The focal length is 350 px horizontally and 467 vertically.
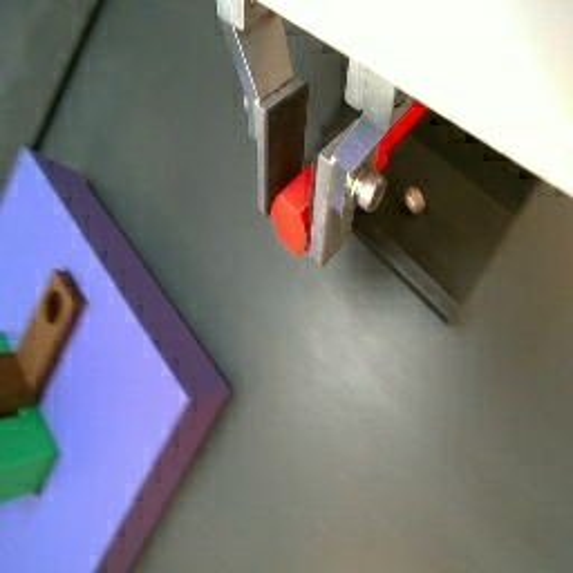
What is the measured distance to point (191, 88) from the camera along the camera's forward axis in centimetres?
29.7

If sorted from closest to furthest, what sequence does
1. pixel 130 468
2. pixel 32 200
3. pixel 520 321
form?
pixel 520 321 < pixel 130 468 < pixel 32 200

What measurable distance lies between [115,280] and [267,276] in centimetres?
10.6

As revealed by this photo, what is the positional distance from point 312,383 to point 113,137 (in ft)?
0.841

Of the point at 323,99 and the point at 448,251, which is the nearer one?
the point at 448,251

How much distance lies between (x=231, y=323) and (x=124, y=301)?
75 mm

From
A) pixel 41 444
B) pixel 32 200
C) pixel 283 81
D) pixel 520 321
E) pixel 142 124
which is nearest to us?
pixel 283 81

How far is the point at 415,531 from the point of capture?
203mm

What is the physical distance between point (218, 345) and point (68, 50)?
28.5 cm

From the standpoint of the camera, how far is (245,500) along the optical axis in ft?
0.808

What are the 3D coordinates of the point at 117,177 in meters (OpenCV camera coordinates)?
(-0.151, -0.078, 0.324)

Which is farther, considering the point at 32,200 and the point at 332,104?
the point at 32,200

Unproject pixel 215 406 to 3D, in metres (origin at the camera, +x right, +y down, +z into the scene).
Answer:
(-0.045, 0.062, 0.247)

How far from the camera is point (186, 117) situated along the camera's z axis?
0.296 m

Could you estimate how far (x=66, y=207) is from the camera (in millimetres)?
269

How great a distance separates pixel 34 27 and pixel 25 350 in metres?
0.246

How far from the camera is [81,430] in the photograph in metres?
0.241

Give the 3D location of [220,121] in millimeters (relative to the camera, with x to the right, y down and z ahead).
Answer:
(-48, -101, 282)

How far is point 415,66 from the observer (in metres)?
0.071

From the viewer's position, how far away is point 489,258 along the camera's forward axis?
0.634 ft

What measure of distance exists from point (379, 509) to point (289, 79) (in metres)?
0.187

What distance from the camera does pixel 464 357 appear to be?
0.200 m

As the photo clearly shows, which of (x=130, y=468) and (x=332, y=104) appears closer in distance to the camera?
(x=130, y=468)
